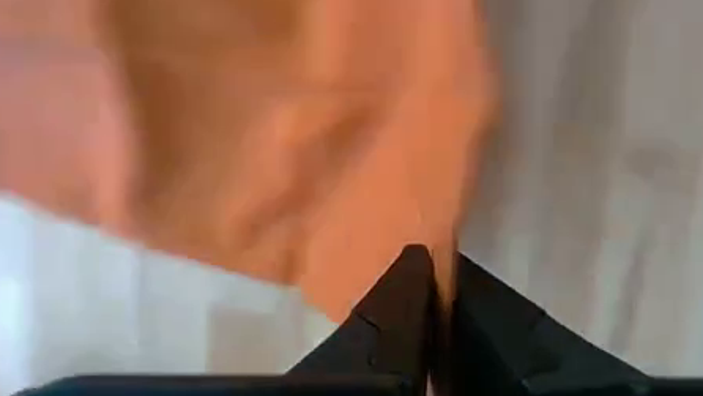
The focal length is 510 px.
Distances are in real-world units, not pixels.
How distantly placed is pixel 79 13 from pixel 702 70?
1.026ft

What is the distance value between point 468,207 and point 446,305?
18.8cm

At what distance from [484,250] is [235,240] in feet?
0.447

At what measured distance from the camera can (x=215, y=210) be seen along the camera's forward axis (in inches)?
11.21

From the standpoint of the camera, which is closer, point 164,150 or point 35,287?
point 164,150

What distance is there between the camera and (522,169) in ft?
0.850

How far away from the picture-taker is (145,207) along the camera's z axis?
0.292 metres

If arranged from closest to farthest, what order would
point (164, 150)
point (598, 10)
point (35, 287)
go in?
point (598, 10) < point (164, 150) < point (35, 287)

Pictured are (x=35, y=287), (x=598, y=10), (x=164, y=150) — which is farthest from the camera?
(x=35, y=287)

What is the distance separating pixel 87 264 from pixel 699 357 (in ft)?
1.177

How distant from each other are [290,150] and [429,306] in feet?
0.628

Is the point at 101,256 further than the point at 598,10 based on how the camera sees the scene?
Yes

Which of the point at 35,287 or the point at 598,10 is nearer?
the point at 598,10

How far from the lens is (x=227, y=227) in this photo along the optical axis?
28.5cm

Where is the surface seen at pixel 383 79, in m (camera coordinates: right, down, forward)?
(0.016, -0.057, 0.246)

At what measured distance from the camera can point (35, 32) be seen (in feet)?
0.918

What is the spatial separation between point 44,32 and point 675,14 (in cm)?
32.1

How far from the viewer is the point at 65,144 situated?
0.969 ft

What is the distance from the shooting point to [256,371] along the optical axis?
31.9cm

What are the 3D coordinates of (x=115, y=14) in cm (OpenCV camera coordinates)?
(-12.1, -9.4, 26.6)

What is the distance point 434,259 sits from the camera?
0.100 metres

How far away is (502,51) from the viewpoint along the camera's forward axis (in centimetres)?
25.0

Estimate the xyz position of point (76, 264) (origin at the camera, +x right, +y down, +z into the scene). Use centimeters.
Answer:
(-17.4, 4.2, 33.4)
